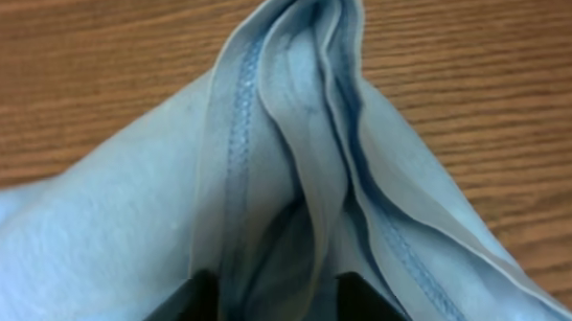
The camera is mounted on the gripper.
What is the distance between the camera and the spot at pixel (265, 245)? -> 107 millimeters
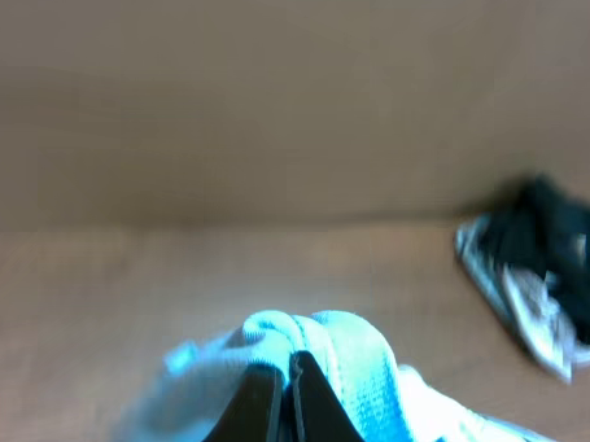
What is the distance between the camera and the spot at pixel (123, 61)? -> 364 millimeters
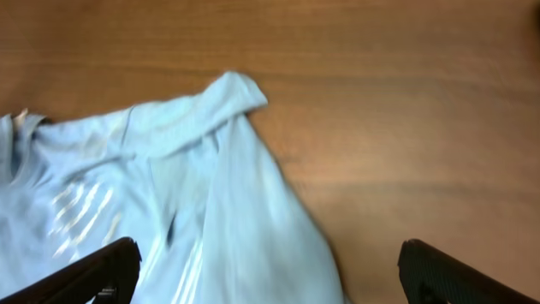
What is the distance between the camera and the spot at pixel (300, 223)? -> 275 millimeters
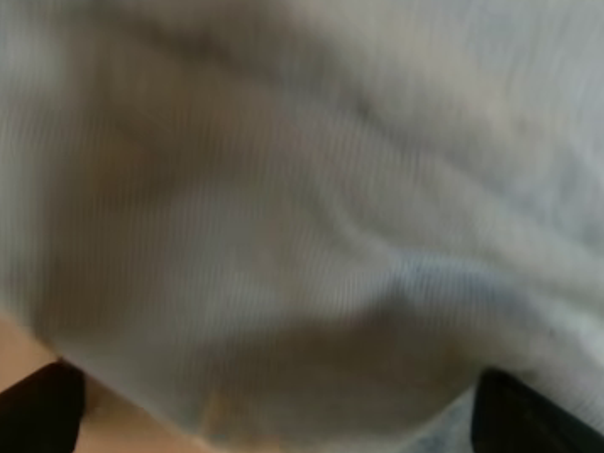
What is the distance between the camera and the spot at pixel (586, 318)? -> 95 millimeters
